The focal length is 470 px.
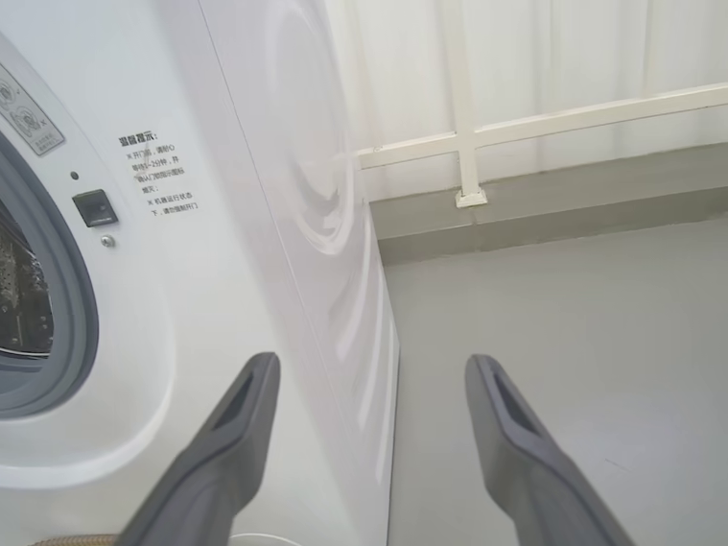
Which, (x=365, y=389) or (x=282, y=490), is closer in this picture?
(x=282, y=490)

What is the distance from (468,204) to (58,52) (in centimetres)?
103.9

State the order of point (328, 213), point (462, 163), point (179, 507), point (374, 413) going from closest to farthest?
point (179, 507)
point (328, 213)
point (374, 413)
point (462, 163)

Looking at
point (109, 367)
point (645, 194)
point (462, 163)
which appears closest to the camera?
point (109, 367)

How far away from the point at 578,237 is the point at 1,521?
3.708 feet

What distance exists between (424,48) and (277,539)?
1065 mm

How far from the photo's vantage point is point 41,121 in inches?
11.02

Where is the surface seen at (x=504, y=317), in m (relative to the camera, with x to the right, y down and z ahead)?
(0.263, 0.084, 0.884)

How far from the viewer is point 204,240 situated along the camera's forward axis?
0.934ft

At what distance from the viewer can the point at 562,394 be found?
68.3 cm

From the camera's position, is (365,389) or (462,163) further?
(462,163)

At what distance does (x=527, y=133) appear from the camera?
3.739 ft

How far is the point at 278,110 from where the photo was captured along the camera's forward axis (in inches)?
14.68

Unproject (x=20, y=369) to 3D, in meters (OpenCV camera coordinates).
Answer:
(-0.325, 0.091, 0.429)

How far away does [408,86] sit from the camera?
1.18 meters

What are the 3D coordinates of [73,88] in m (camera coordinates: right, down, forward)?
(-0.150, -0.095, 0.251)

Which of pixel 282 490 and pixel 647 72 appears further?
pixel 647 72

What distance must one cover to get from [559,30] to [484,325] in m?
0.68

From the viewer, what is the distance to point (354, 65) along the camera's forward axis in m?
1.18

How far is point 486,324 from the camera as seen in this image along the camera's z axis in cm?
87.5

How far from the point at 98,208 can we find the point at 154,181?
6.2 centimetres

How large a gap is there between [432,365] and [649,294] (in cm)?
41.7

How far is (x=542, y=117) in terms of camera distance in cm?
112.7
